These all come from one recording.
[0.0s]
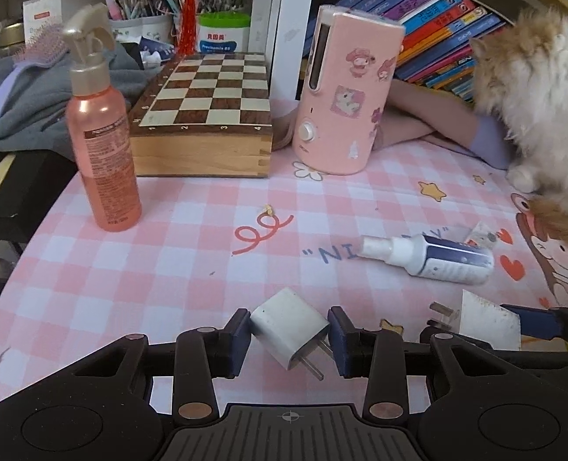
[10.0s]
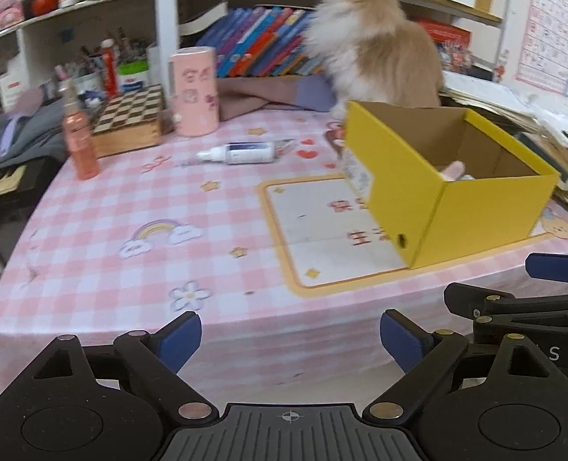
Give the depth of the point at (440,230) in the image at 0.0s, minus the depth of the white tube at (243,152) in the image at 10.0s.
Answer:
-19.1 cm
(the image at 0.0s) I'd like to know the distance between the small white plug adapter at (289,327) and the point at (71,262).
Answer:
18.7 cm
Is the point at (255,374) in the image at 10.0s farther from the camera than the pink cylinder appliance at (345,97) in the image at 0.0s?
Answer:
yes
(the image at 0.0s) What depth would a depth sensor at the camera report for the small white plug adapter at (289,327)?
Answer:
13.7 cm
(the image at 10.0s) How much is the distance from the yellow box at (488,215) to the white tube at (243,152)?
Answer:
35.6 cm
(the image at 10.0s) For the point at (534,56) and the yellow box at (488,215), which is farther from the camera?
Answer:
the point at (534,56)
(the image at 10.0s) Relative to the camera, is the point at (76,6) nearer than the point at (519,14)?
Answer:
yes
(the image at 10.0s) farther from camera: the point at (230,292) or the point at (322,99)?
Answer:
the point at (322,99)
